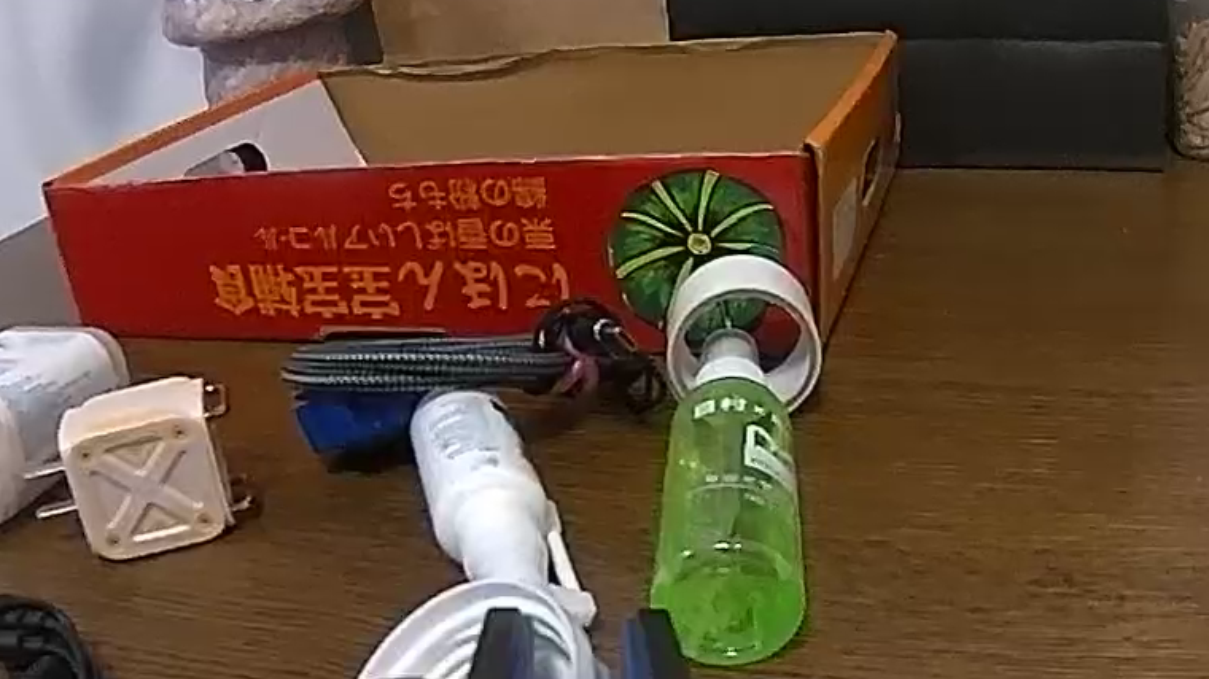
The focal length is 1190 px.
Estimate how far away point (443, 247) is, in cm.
40.7
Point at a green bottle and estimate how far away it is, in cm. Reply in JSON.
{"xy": [727, 562], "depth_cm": 23.6}
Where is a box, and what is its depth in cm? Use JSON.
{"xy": [392, 196], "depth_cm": 40.5}
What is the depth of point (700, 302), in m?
0.33
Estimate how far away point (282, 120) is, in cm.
62.0
